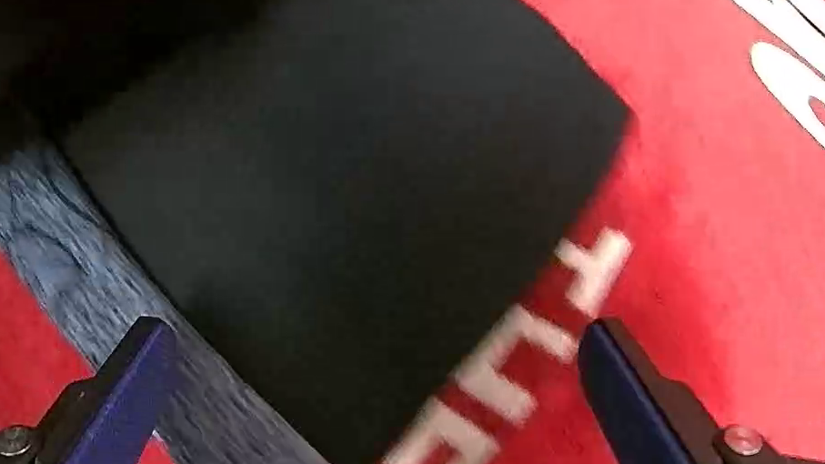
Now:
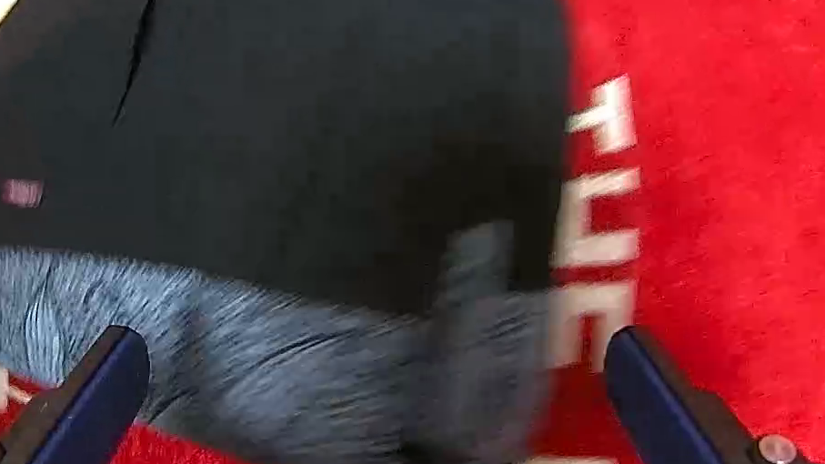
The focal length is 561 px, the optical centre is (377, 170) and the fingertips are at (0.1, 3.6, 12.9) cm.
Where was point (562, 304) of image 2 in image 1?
[433, 423]
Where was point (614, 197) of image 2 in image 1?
[546, 355]
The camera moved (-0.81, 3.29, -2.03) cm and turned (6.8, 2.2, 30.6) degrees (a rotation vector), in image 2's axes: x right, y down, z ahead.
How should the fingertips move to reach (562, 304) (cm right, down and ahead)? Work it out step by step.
Match in image 1: (433, 423)
Lens distortion: noticeable, but triangulation still works here
Without the rotation = (433, 423) rotated by (-6.8, -2.2, -30.6) degrees = (560, 439)
Parallax in y = 439 - 304 = 135 px
Pixels from centre = 439 - 170 = 269 px
Depth = (focal length × move down - pixels from centre × move ahead) / parallax = (561 × 3.29 - 269 × (-2.03)) / 135 = (1845.69 - (-546.07)) / 135 = 2391.76 / 135 = 17.7 cm
Right of the camera ≈ 6.2 cm
Down from the camera ≈ 4.5 cm
Offset = (right, down, depth) - fingertips = (6.2, 4.5, 17.7) - (0.1, 3.6, 12.9) = (6.1, 0.9, 4.8) cm
Between the fingers? no
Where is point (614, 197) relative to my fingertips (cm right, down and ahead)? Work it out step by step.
Match in image 1: (546, 355)
Lens distortion: noticeable, but triangulation still works here
Without the rotation = (546, 355) rotated by (-6.8, -2.2, -30.6) degrees = (619, 315)
Parallax in y = 315 - 197 = 118 px
Pixels from centre = 315 - 170 = 145 px
Depth = (focal length × move down - pixels from centre × move ahead) / parallax = (561 × 3.29 - 145 × (-2.03)) / 118 = (1845.69 - (-294.35)) / 118 = 2140.04 / 118 = 18.1 cm
Right of the camera ≈ 8.2 cm
Down from the camera ≈ 0.9 cm
Offset = (right, down, depth) - fingertips = (8.2, 0.9, 18.1) - (0.1, 3.6, 12.9) = (8.1, -2.7, 5.2) cm
Between the fingers? no
